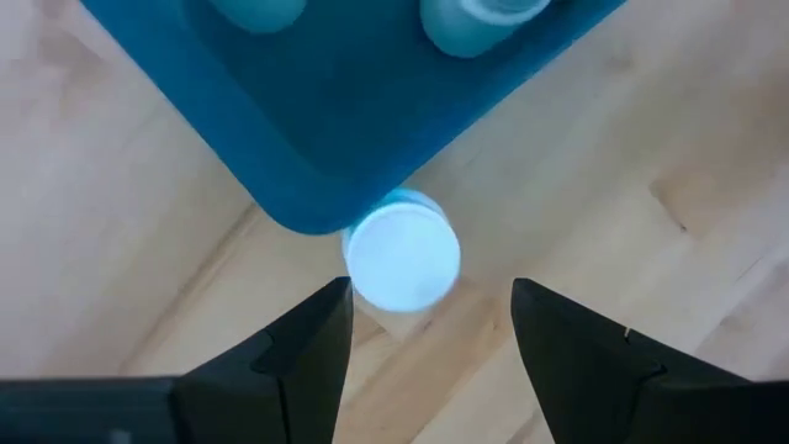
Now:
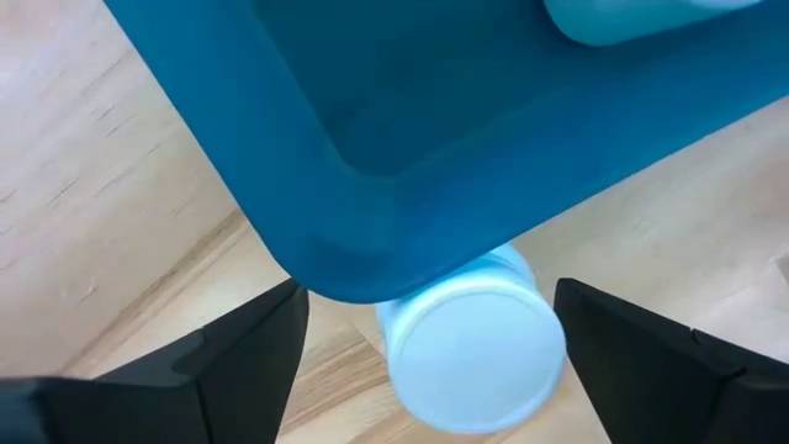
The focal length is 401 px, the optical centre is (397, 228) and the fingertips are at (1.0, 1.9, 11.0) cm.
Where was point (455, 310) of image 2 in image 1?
[383, 226]
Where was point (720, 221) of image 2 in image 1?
[595, 163]
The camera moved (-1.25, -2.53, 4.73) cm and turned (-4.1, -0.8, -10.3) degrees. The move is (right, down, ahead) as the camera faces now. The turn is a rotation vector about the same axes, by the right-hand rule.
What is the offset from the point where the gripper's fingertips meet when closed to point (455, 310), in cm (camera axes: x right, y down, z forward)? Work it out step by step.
In image 1: (383, 226)
Lens distortion: small
With the camera's turn undone = (383, 226) rotated by (4.1, 0.8, 10.3) degrees = (392, 195)
Parallax in y = 195 - 310 = -115 px
Pixels from centre = 195 - 228 = -33 px
Depth = (focal length * move down - pixels from centre * move ahead) / parallax = (401 * (-2.53) - (-33) * 4.73) / (-115) = (-1014.53 - (-156.09)) / (-115) = -858.44 / (-115) = 7.5 cm
Right of the camera = (x - centre x) * depth / focal length = (455 - 397) * 7.5 / 401 = 1.1 cm
Down from the camera = (y - centre y) * depth / focal length = (310 - 228) * 7.5 / 401 = 1.5 cm
From the fingertips = (right, down, depth) - fingertips = (1.1, 1.5, 7.5) - (1.0, 1.9, 11.0) = (0.1, -0.4, -3.5) cm
If I closed now, would that point be between the fingertips? maybe
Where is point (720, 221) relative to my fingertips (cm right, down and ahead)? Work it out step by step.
In image 1: (595, 163)
Lens distortion: small
With the camera's turn undone = (595, 163) rotated by (4.1, 0.8, 10.3) degrees = (615, 171)
Parallax in x = 615 - 720 = -105 px
Pixels from centre = 615 - 397 = 218 px
Depth = (focal length * move right - pixels from centre * move ahead) / parallax = (401 * (-1.25) - 218 * 4.73) / (-105) = (-501.25 - 1031.14) / (-105) = -1532.39 / (-105) = 14.6 cm
Right of the camera = (x - centre x) * depth / focal length = (720 - 397) * 14.6 / 401 = 11.8 cm
Down from the camera = (y - centre y) * depth / focal length = (221 - 228) * 14.6 / 401 = -0.3 cm
From the fingertips = (right, down, depth) - fingertips = (11.8, -0.3, 14.6) - (1.0, 1.9, 11.0) = (10.8, -2.2, 3.6) cm
If I closed now, would that point be between the fingertips? no
